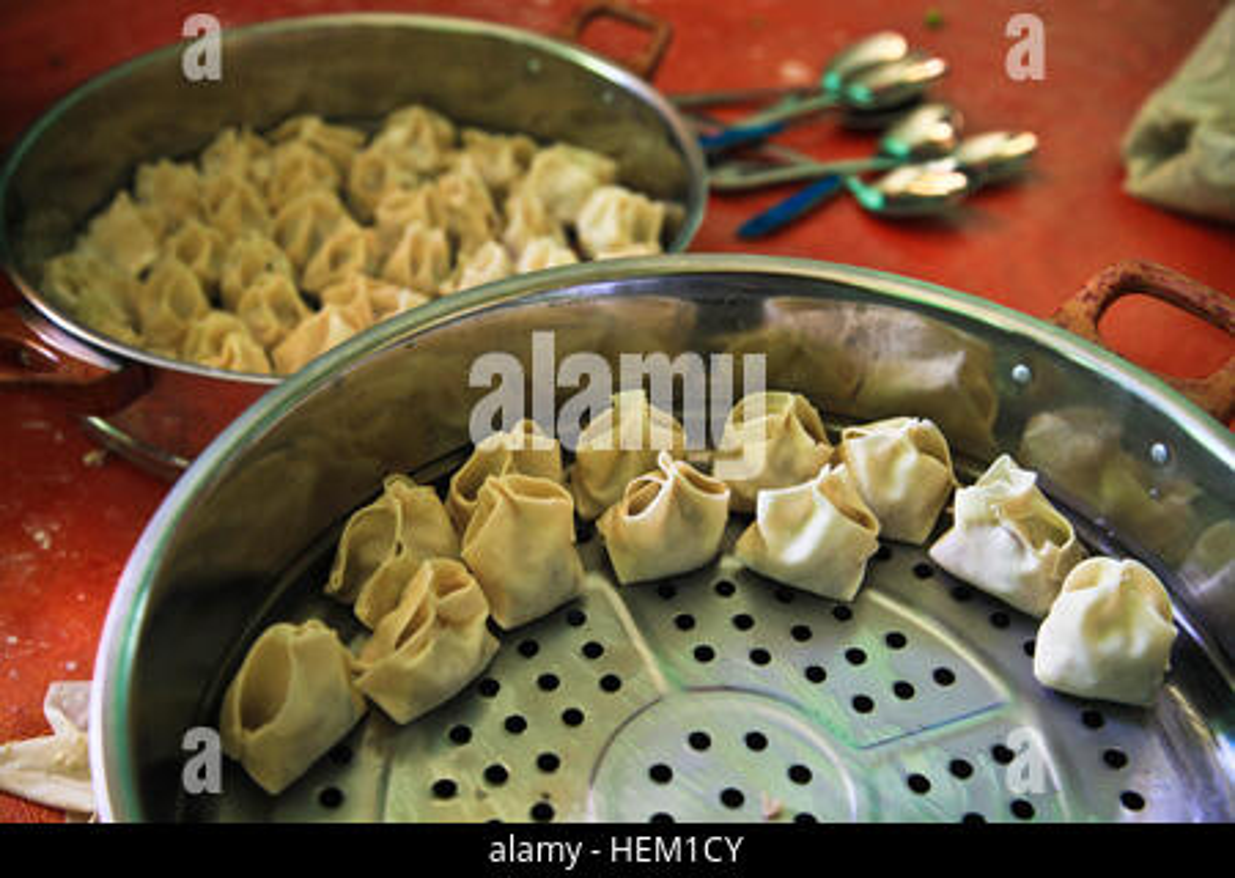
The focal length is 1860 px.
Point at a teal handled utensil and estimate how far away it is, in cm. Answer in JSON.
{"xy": [912, 182], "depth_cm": 91.7}
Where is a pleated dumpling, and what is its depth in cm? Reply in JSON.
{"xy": [289, 703], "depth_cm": 59.3}
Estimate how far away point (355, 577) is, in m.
0.66
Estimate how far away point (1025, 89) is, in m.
1.02
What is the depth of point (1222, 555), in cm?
63.1
